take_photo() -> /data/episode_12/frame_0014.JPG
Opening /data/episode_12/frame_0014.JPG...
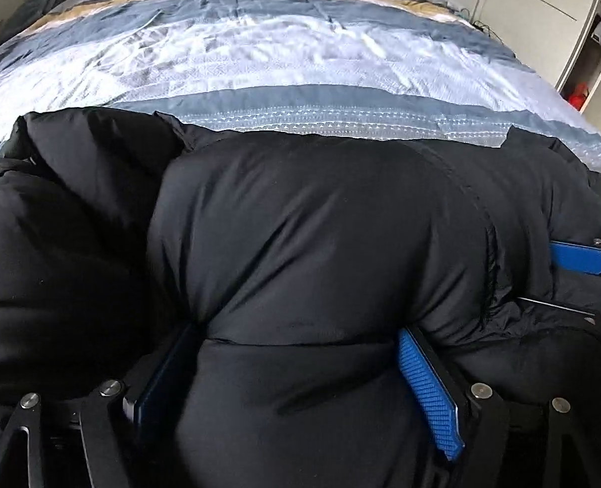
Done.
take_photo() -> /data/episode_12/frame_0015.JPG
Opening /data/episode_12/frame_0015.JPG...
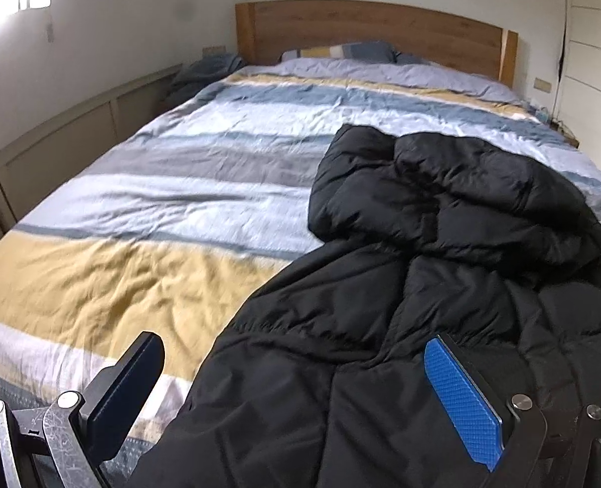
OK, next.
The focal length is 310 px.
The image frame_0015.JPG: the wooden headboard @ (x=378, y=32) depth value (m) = 1.522
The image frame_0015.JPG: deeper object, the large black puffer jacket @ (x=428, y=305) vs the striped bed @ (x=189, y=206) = striped bed
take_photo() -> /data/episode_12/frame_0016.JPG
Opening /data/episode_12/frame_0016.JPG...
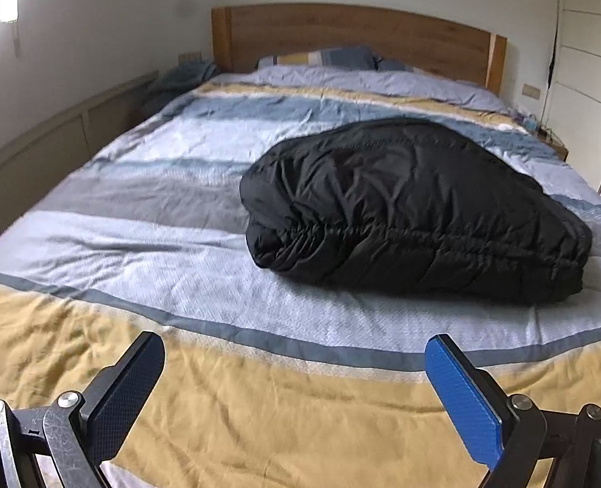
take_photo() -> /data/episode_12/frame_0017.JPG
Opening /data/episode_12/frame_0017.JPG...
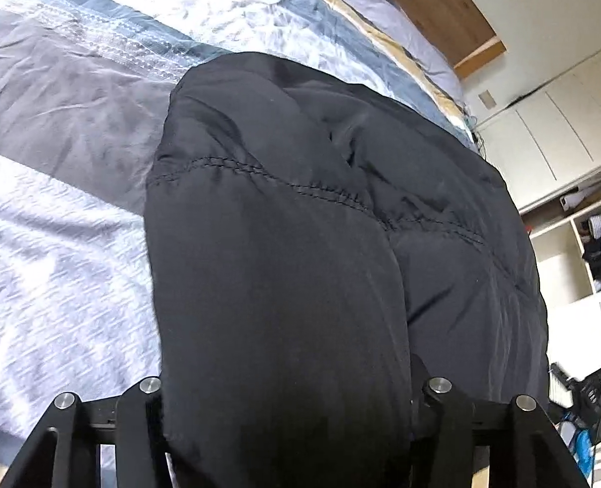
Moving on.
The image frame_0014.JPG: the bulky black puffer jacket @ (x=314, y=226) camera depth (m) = 0.093
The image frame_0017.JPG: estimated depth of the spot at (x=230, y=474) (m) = 0.065
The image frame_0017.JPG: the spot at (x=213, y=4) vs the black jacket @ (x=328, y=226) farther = spot at (x=213, y=4)
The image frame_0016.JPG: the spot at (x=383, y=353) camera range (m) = 0.307
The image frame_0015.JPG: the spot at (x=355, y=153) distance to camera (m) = 0.436
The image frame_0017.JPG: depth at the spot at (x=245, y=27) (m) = 0.387
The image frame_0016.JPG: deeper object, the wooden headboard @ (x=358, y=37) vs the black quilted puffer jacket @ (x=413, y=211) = wooden headboard
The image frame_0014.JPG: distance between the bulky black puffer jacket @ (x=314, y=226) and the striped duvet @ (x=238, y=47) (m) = 0.385
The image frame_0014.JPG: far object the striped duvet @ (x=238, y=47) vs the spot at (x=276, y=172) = striped duvet @ (x=238, y=47)
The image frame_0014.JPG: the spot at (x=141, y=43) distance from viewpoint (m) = 0.357
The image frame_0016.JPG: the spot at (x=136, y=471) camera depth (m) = 0.190
